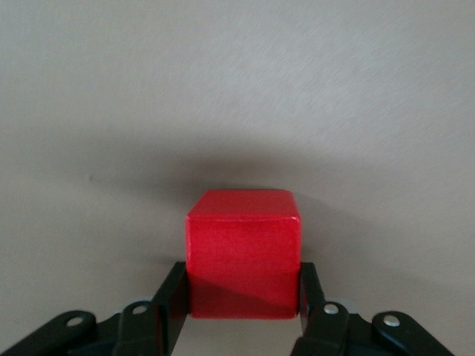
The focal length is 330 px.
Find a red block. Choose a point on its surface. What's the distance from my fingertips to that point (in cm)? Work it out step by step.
Where the fingertips would meet: at (243, 280), depth ≈ 16.4 cm
Red block: at (243, 233), depth ≈ 14.1 cm
Forward = object depth - fingertip depth = 14.1 - 16.4 = -2.3 cm
Right of the fingertips ≈ 0.1 cm
Down from the fingertips ≈ -2.9 cm
Total distance = sqrt(forward^2 + right^2 + down^2) = sqrt((-2.3)^2 + 0.1^2 + (-2.9)^2) = 3.7 cm
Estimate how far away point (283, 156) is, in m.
0.177
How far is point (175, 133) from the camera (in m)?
0.175
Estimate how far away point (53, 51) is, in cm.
16.8
